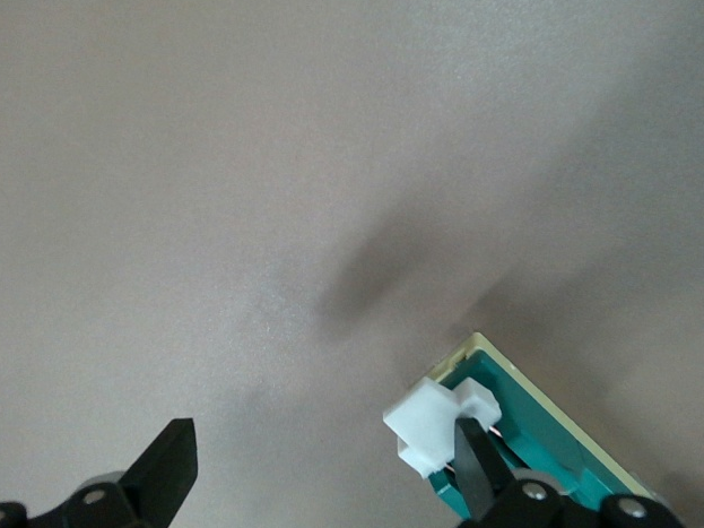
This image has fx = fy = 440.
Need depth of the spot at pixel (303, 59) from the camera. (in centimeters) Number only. 17.3
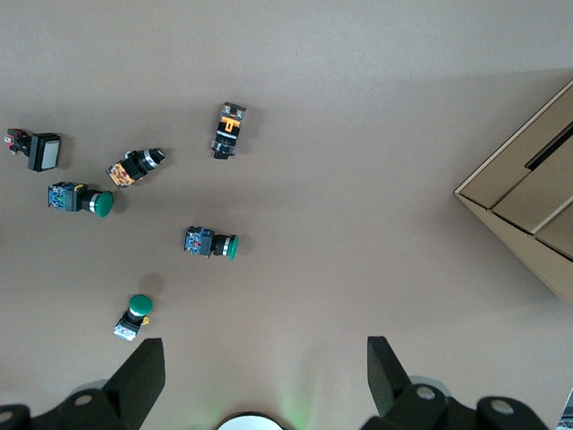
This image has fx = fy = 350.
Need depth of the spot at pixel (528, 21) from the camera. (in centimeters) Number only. 46.0
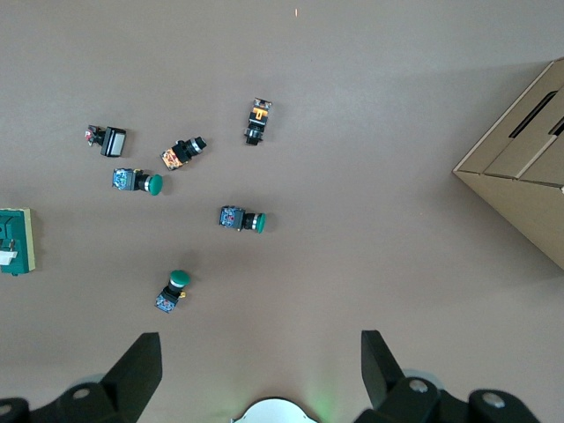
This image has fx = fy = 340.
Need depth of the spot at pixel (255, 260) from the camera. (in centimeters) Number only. 65.1
